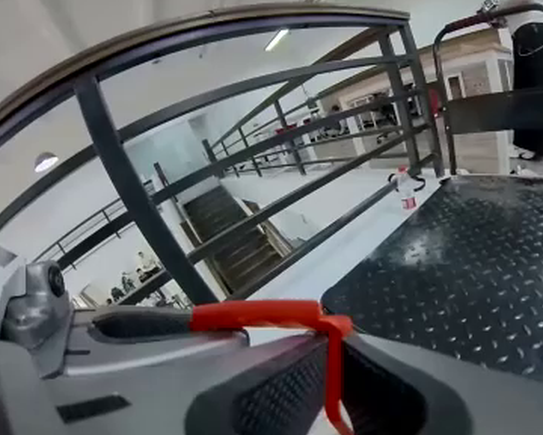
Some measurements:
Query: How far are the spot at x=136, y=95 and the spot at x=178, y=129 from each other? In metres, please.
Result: 1.53 metres
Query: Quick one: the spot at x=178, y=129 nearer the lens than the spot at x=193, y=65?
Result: no
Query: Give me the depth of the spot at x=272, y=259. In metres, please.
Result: 4.76 metres
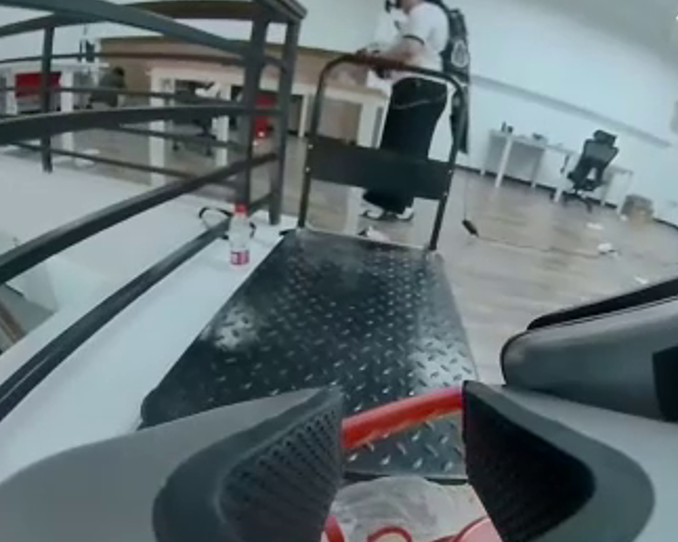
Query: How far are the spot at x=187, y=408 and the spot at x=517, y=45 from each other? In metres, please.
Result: 5.18 metres
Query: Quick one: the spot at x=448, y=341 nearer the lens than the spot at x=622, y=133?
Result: yes
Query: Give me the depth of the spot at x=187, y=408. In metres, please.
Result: 0.51 metres
